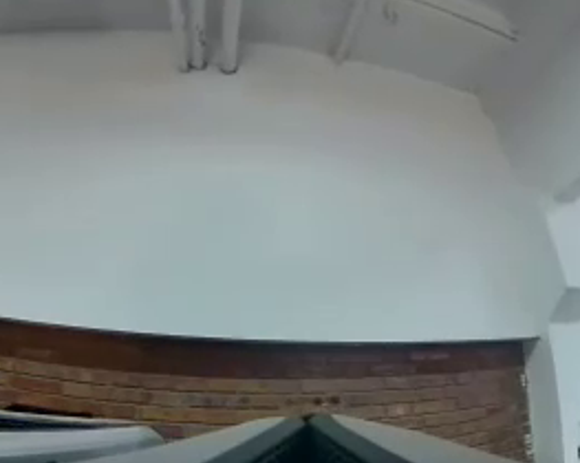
Prompt: Give me the range from the camera to the spot at pixel (45, 270). Measure in metres. Answer in JSON.
Response: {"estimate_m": 1.13}

Prompt: How far is the spot at pixel (382, 208) to the spot at pixel (334, 230)? Measure in metres. Answer in JSON.
Response: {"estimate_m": 0.28}

Prompt: Could you estimate how far the spot at pixel (124, 234) is from the camera? Measure in metres. Answer in JSON.
Response: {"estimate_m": 1.25}

Prompt: What distance separates the spot at pixel (382, 208) from the camera? Measure in metres. Answer in JSON.
Response: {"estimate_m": 1.52}

Prompt: Need the closer of the spot at pixel (565, 208) and the spot at pixel (166, 422) to the camera. Answer in JSON.
Response: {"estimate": "spot at pixel (166, 422)"}

Prompt: Which is farther from the spot the photo was taken from, the spot at pixel (334, 230) or the spot at pixel (237, 415)? Answer in JSON.
Response: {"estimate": "spot at pixel (334, 230)"}

